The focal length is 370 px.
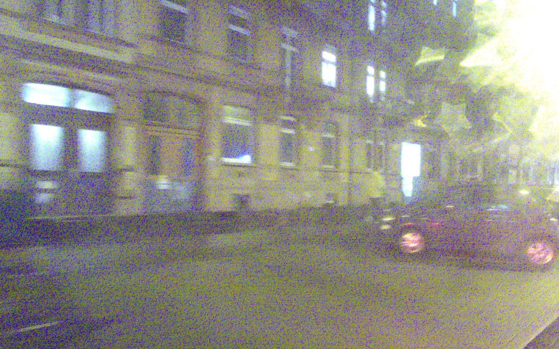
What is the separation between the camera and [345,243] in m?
8.30

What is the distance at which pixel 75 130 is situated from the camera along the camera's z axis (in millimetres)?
10374

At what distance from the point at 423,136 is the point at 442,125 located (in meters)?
2.83

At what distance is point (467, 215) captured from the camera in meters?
7.60

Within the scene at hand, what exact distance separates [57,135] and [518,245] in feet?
37.3

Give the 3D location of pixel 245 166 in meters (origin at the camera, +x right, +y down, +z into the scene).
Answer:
(-1.31, -0.28, 14.32)

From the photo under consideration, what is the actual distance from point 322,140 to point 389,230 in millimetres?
12027

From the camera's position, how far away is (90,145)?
10.7 meters

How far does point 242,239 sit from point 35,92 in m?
10.4

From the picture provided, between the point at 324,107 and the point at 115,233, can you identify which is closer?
the point at 115,233

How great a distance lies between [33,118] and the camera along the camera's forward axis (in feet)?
31.9

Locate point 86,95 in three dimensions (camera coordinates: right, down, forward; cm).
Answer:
(-711, -279, 1341)

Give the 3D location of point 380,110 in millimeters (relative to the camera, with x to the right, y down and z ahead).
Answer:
(4901, -3030, 18647)

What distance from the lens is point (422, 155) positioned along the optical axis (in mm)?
24756

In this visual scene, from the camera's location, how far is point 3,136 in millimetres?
8951

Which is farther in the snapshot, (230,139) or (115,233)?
(230,139)

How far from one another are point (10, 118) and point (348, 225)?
9.54 metres

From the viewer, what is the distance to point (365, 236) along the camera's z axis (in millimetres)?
9538

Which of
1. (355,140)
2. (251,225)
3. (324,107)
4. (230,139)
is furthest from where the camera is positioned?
(230,139)

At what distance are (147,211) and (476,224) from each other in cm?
929

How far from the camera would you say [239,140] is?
1992 centimetres

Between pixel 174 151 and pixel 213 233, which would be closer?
pixel 213 233

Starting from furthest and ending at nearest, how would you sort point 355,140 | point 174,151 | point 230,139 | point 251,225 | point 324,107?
point 230,139
point 355,140
point 324,107
point 174,151
point 251,225
